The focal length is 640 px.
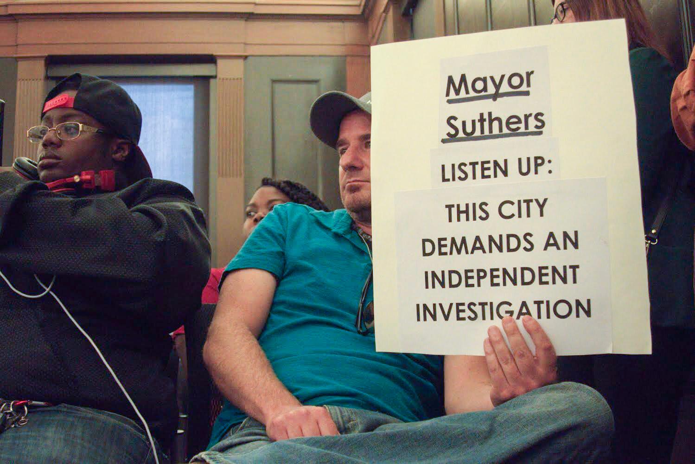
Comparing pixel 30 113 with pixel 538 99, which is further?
pixel 30 113

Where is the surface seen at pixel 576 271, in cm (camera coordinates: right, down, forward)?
(33, 6, 93)

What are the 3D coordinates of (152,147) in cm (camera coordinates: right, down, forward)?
(-150, -65, 495)

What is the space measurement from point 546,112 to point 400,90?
0.23 m

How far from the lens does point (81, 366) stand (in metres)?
1.25

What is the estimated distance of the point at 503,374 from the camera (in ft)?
3.28

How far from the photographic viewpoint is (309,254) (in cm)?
146

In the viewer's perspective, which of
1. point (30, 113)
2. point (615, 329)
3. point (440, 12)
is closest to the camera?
point (615, 329)

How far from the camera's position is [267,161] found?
485cm

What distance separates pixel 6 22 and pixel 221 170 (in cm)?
197

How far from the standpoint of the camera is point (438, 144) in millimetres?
1001

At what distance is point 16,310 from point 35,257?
0.12 meters

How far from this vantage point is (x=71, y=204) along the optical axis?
1339 mm

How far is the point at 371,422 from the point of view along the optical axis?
3.84ft

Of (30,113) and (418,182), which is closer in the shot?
(418,182)

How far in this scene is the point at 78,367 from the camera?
125 cm

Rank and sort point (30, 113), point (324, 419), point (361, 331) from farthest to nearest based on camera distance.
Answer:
point (30, 113)
point (361, 331)
point (324, 419)

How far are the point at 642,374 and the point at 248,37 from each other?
14.0ft

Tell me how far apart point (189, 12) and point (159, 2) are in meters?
0.23

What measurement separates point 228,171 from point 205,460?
155 inches

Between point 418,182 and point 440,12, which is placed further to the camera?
point 440,12

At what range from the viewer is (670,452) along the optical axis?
1.39m

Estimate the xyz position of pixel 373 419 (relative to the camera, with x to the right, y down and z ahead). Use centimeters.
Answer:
(5, 34, 118)
